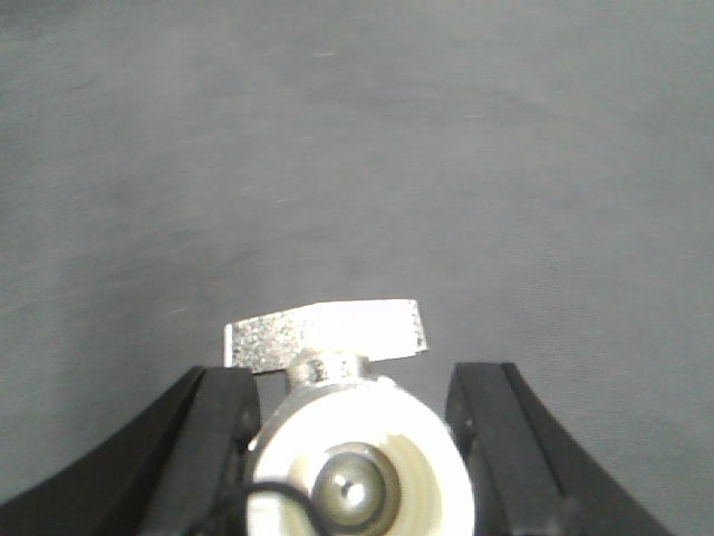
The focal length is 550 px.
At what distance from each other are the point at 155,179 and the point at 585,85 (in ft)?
1.413

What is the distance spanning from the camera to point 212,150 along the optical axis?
53.6 cm

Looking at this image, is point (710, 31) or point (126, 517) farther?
point (710, 31)

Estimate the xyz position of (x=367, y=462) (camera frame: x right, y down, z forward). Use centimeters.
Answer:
(0.4, 4.1, 10.2)

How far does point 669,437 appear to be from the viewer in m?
0.404

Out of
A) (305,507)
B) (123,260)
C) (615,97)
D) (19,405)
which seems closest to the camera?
(305,507)

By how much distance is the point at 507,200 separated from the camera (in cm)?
50.3

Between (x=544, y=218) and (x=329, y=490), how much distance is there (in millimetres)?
439

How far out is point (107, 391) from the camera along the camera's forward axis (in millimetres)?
439

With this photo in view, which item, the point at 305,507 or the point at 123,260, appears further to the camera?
the point at 123,260

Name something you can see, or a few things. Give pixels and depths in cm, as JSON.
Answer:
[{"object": "belt", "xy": [358, 135], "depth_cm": 52.8}, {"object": "dark grey woven conveyor", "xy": [335, 135], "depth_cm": 53.1}, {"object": "silvery metal butterfly-handled valve", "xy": [358, 448], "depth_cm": 10.2}]

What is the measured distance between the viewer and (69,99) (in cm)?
53.8

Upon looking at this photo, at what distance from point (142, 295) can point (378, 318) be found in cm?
34.9

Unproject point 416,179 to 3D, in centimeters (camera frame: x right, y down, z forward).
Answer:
(6.7, -5.9, 50.7)

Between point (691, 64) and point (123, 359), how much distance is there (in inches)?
23.93

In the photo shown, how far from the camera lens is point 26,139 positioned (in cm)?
49.9

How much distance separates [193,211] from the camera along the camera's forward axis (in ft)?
1.661

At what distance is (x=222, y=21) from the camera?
0.589 meters
